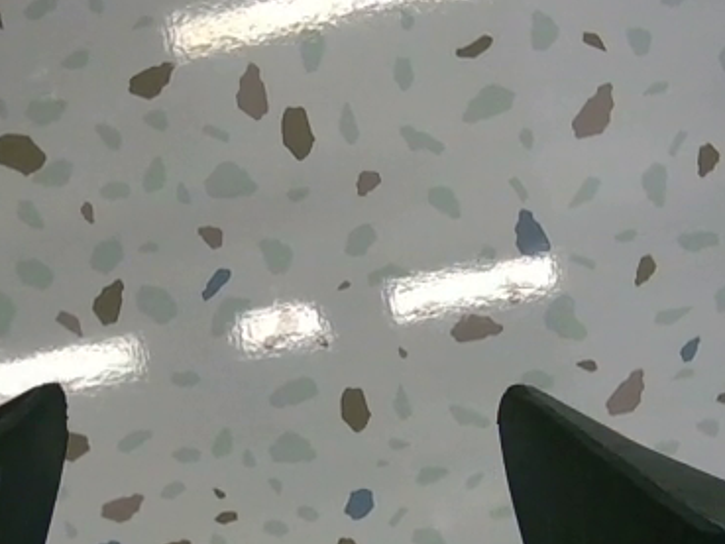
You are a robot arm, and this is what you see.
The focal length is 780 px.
How far apart are the table at x=472, y=85 and point x=386, y=291 in real space, point to point?

The actual distance between the table at x=472, y=85 and point x=386, y=291 is close to 8.9 cm.

depth of the table at x=472, y=85

The table at x=472, y=85 has a depth from the camera of 31.0 cm.

How far from the camera would you say point x=531, y=142 is?

The scene depth at point x=531, y=142 is 31.6 cm.

What's the depth of point x=146, y=205 in this frame?

From where the picture was taken, point x=146, y=205 is about 31.1 cm away.

Can you tell how far point x=240, y=268 is from the camera?

Measured from the camera, point x=240, y=268 is 31.9 cm away.

Find the distance between point x=490, y=138 and point x=572, y=108.

Point x=490, y=138 and point x=572, y=108 sit about 3.4 cm from each other.

I want to know how far point x=572, y=108 is from the camera.

The distance from the camera to point x=572, y=108 is 31.4 cm.

